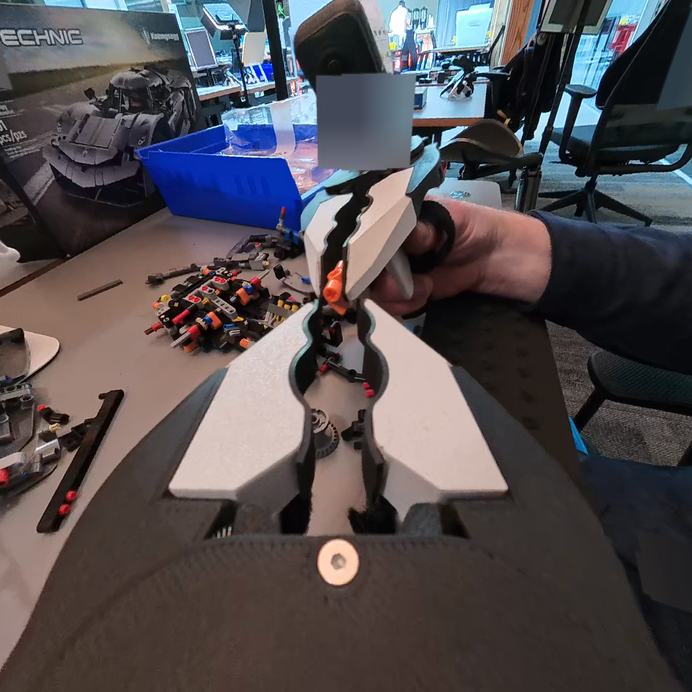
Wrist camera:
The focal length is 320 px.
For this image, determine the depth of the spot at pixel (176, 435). Roughly 74 mm
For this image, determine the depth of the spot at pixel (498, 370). Roughly 234 mm
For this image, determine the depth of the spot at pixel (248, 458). Roughly 69 mm
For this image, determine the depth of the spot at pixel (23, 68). Roughly 370 mm
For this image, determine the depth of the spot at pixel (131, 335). Roughly 320 mm
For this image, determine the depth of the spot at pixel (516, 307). Roughly 285 mm
